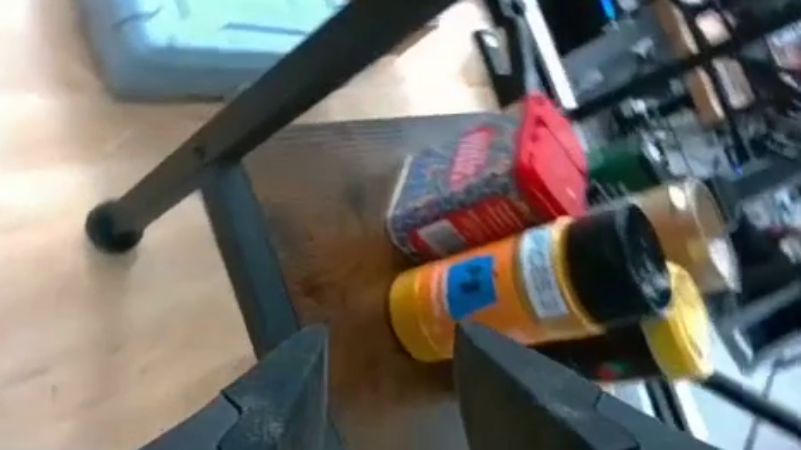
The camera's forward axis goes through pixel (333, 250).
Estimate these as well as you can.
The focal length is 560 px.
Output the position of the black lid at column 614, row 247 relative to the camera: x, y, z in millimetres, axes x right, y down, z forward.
(100, -1, 198)
